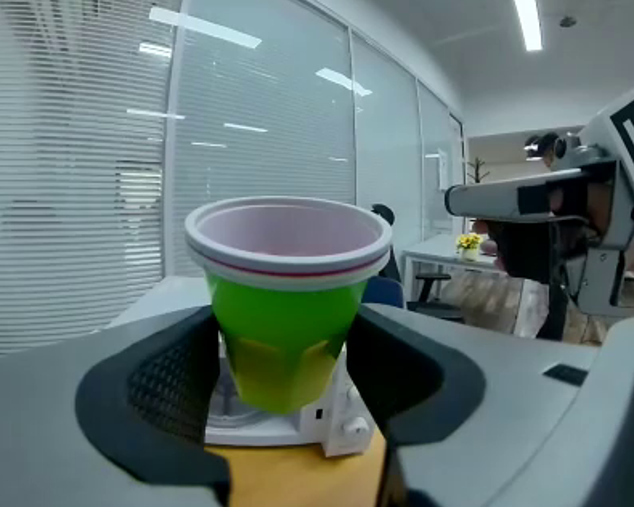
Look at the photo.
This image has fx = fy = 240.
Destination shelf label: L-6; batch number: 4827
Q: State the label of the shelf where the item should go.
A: The item should go to the shelf labelled L-6.
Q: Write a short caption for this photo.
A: Robot gripper holding a green cup
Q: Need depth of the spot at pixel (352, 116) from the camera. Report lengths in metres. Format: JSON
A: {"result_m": 1.42}
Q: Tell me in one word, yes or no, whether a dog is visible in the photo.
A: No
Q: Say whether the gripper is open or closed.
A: Partly open, holding something
